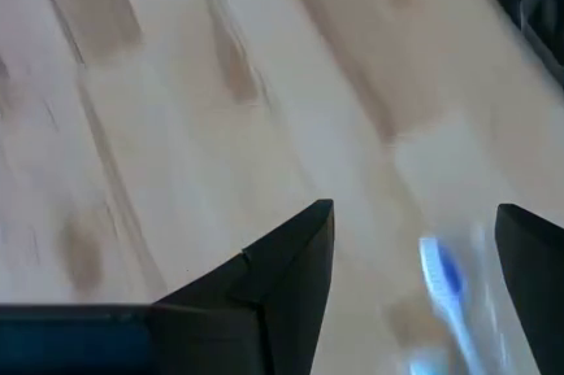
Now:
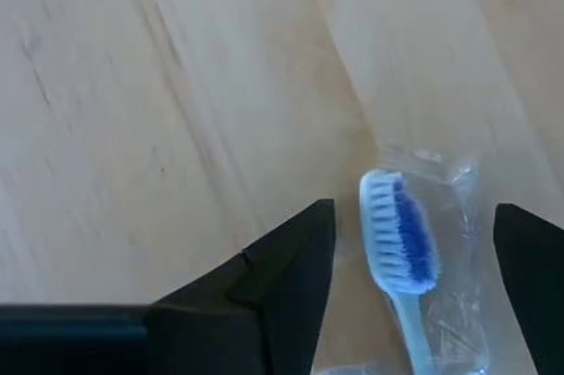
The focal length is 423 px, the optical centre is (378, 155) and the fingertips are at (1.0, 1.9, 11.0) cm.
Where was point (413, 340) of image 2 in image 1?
[461, 341]
